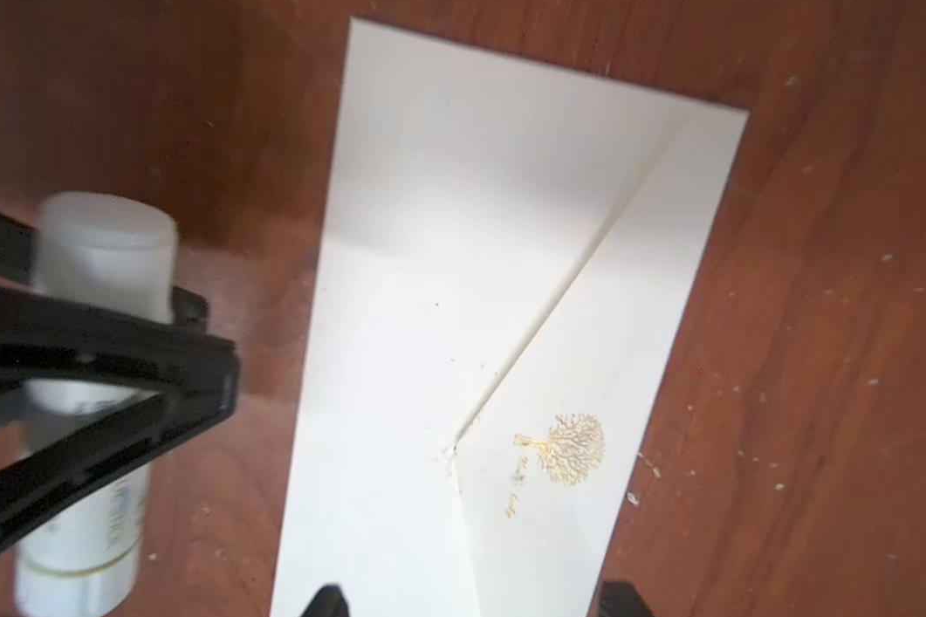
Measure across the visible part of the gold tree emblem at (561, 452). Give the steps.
Real size ≈ 2.3 cm
Opposite edges: (538, 463), (603, 434)
Apparent size = √((603 - 538)² + (463 - 434)²) = 71 px
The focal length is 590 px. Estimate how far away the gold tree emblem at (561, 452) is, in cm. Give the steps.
Depth = focal length × real size / apparent size = 590 × 2.3 / 71 = 19.1 cm
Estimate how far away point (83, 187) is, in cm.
18.1
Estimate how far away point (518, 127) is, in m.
0.165
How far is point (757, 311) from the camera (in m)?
0.175
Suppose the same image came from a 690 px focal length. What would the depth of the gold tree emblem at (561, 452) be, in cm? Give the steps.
Depth = focal length × real size / apparent size = 690 × 2.3 / 71 = 22.4 cm
